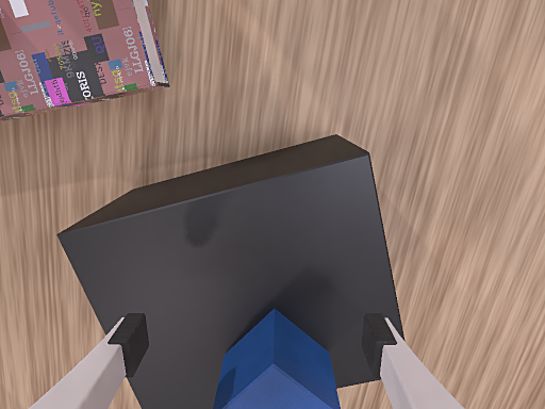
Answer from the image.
The depth at the surface at [130, 252] is 14.6cm.
Measured from the camera, the surface at [38, 388] sits behind the surface at [484, 80] by 7.3cm.
In this image, the depth of the box at [240, 263] is roughly 14.6cm.
Of the surface at [259, 168] and the block at [277, 370], the one farther from the camera is the surface at [259, 168].
The range from the camera to the surface at [214, 297] is 15.1cm.
For the surface at [117, 262] versus the surface at [48, 338], closer to the camera is the surface at [117, 262].
